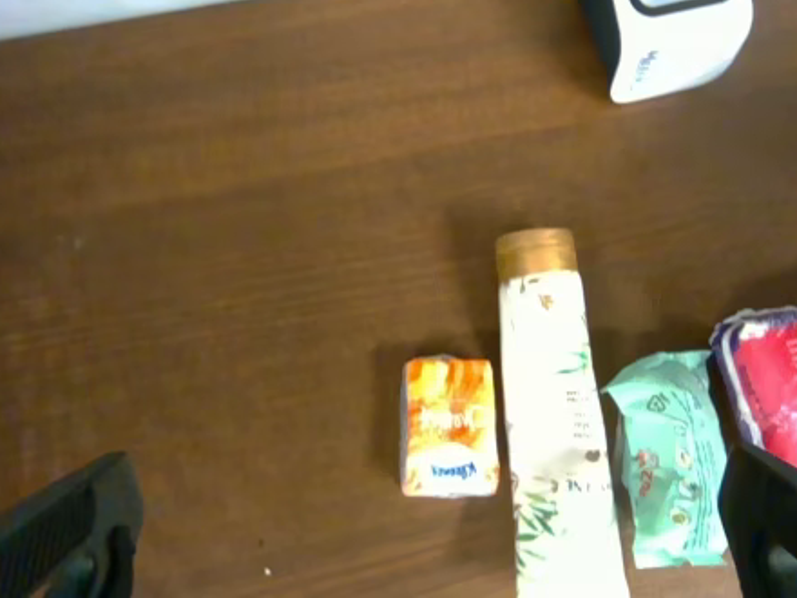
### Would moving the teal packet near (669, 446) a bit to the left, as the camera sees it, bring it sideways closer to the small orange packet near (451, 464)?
yes

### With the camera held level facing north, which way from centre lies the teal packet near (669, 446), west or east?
east

